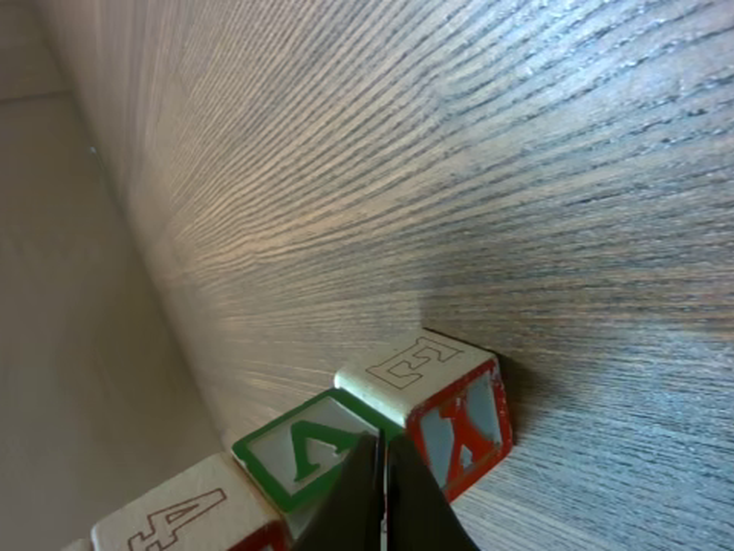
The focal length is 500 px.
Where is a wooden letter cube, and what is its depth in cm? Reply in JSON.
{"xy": [425, 380], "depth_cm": 11.5}
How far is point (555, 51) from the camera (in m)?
0.079
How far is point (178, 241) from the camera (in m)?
0.386
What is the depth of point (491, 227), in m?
0.106
